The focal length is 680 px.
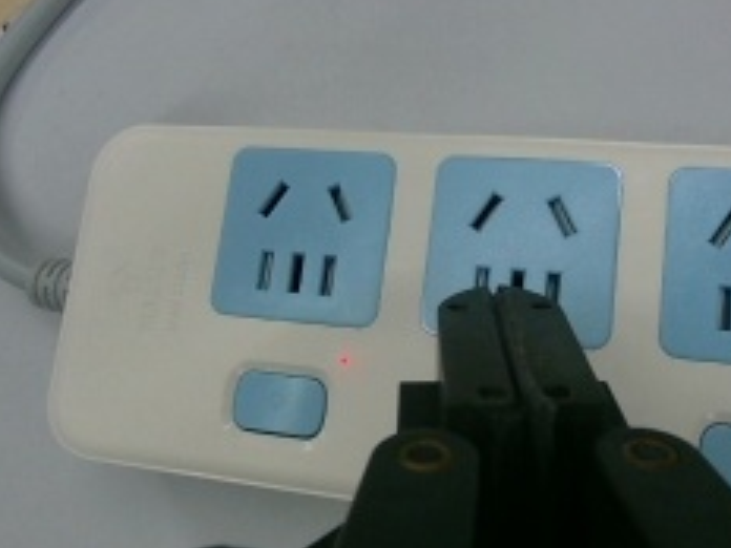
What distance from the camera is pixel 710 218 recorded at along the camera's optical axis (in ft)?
0.371

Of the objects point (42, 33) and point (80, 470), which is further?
point (42, 33)

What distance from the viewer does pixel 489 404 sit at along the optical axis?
7.5 centimetres

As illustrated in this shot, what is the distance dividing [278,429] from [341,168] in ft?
0.167

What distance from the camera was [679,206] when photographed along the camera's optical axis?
0.376 feet

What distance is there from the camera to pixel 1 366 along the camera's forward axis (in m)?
0.181

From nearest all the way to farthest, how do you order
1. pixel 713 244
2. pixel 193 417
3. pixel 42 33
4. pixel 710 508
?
1. pixel 710 508
2. pixel 713 244
3. pixel 193 417
4. pixel 42 33

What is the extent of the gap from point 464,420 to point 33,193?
15.6cm

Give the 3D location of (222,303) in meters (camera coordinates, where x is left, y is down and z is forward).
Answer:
(0.027, 0.006, 0.135)

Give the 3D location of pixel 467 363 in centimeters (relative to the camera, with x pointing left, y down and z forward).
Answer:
(-1.3, 1.1, 8.3)

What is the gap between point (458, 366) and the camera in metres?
0.083

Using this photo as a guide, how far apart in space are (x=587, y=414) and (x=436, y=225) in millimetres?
60

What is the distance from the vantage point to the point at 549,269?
11.9cm

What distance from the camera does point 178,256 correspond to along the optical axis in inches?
5.52

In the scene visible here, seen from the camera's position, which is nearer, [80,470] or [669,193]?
[669,193]

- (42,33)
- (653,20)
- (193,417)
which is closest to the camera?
(193,417)

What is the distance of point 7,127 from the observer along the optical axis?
0.198m

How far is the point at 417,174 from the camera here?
129mm

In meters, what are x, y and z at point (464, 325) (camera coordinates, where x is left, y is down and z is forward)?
(-0.014, 0.007, 0.092)

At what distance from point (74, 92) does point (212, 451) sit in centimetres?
11.5

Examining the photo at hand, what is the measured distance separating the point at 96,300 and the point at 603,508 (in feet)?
0.366

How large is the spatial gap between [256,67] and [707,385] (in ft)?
0.433

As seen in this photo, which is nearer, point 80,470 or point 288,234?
point 288,234
